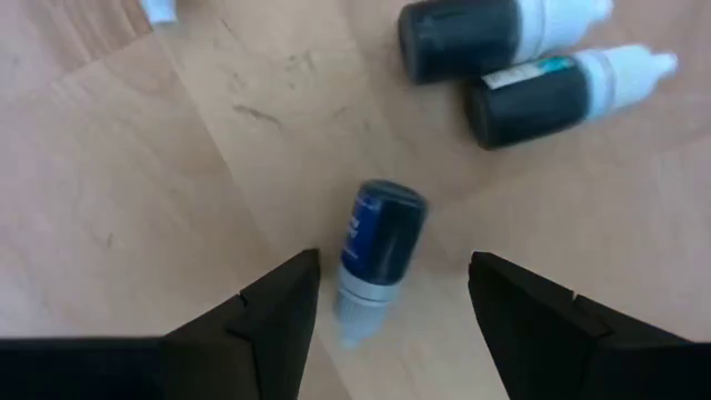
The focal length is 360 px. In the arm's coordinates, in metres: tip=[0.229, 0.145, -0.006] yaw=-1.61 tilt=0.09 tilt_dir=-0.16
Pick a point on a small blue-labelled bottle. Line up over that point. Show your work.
Small blue-labelled bottle: pixel (378, 238)
Spot straight below the gripper: (392, 262)
Error right in the picture: about -0.005 m
Error up in the picture: about 0.013 m
Picture right, in the arm's axes = (cos(yaw), sin(yaw)) = (cos(-1.61), sin(-1.61)) = (-0.039, -0.999)
Picture up, in the arm's axes = (-sin(yaw), cos(yaw)) = (0.999, -0.039)
Move = error right * picture right + error up * picture up = -0.005 * (-0.039, -0.999) + 0.013 * (0.999, -0.039) = (0.013, 0.004) m
Target = tip + move = (0.229, 0.145) + (0.013, 0.004) = (0.242, 0.149) m
Distance to move = sqrt(0.013^2 + 0.004^2) = 0.014 m
Lined up to begin with (within 0.02 m)? 0.014 < 0.02, so yes
